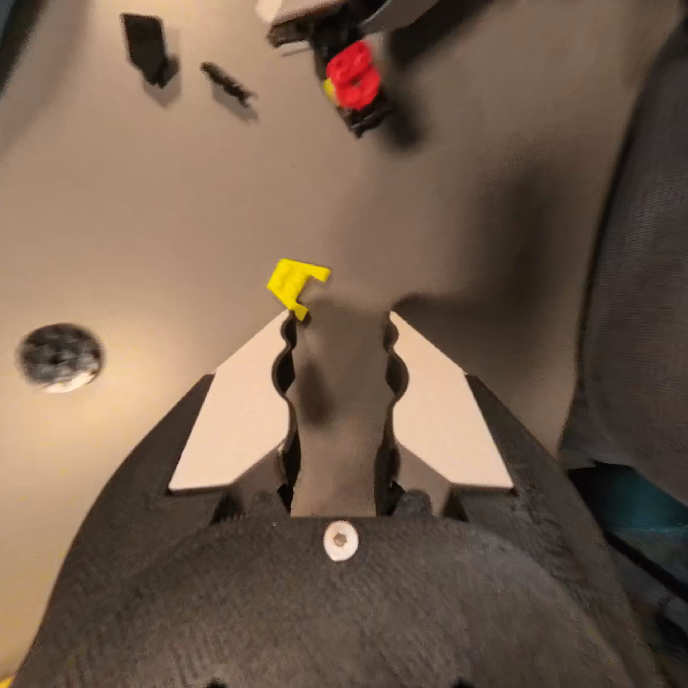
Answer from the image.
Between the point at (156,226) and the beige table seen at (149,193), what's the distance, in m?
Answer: Around 0.015 meters
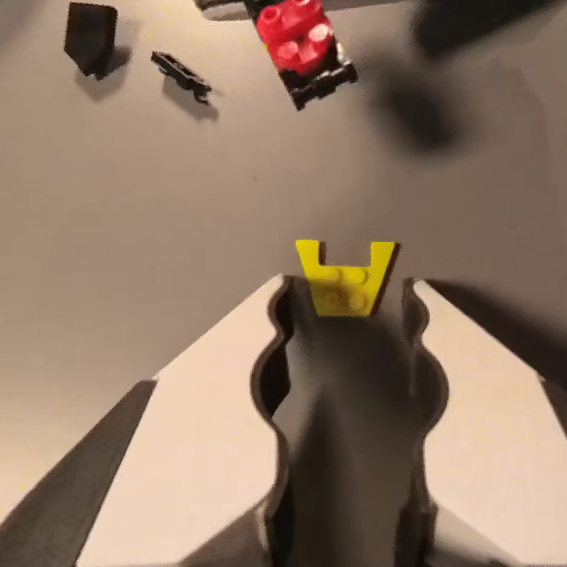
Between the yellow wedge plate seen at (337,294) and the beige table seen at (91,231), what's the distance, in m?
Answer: Around 0.083 meters
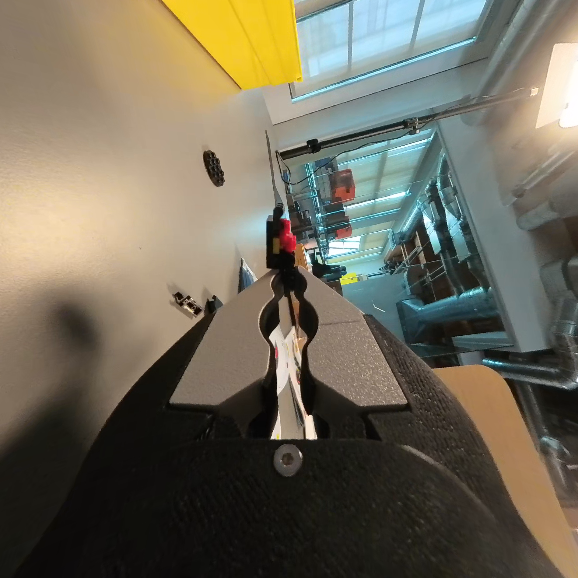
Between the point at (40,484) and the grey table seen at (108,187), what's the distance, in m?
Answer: Around 0.114 meters
